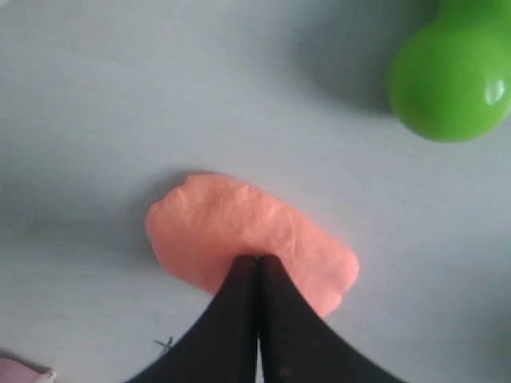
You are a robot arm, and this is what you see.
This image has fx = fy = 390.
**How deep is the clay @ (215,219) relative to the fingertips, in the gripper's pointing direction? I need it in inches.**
About 0.3 inches, forward only.

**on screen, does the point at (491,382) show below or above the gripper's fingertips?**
The point at (491,382) appears below the gripper's fingertips in the camera image.

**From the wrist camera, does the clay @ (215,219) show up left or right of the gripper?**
left

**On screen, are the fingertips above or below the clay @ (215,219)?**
In the shot, the fingertips are below the clay @ (215,219).

